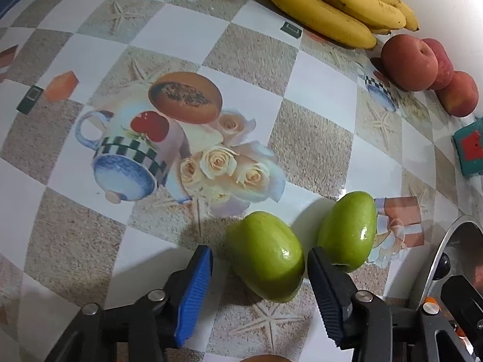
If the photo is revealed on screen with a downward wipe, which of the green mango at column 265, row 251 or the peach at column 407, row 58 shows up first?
The peach.
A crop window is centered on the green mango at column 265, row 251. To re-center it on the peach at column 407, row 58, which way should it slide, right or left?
Right.
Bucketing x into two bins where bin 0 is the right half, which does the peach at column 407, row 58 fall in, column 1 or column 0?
Column 0.
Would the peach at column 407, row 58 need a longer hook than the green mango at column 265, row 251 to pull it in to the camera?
Yes.
